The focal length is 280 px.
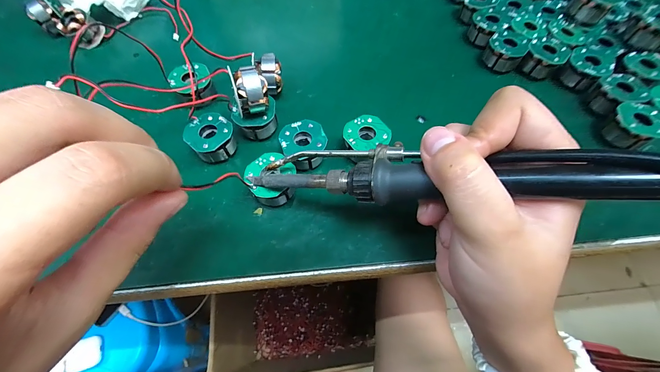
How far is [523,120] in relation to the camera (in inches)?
4.38

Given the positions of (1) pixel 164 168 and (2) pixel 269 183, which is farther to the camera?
(2) pixel 269 183

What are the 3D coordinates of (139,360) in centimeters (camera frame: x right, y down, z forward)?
(-29.6, 27.1, 43.5)

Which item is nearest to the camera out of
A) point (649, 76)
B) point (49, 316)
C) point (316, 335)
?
point (49, 316)

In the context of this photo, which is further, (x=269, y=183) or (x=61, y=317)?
(x=269, y=183)

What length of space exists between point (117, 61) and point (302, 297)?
673 millimetres

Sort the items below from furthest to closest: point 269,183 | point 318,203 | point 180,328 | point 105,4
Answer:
point 180,328 → point 105,4 → point 318,203 → point 269,183

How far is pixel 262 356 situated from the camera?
79.0 cm

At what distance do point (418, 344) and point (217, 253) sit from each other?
30.0 centimetres

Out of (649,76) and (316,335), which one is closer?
(649,76)

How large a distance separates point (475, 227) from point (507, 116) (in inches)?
1.85

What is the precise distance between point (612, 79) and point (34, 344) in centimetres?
34.9

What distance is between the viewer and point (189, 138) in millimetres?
190

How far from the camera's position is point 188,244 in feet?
0.57

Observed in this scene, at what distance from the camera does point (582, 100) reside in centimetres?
22.9

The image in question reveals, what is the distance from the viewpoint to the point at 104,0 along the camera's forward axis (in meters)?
0.26

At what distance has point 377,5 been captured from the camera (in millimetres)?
295

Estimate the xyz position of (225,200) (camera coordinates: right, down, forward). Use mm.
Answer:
(-71, 10, 191)

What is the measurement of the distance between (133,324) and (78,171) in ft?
1.69

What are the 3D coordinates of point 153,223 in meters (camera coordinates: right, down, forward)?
(-0.062, 0.013, 0.098)

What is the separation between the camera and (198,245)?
0.17 metres

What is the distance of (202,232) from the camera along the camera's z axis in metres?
0.18

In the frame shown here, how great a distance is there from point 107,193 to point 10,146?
2.2cm
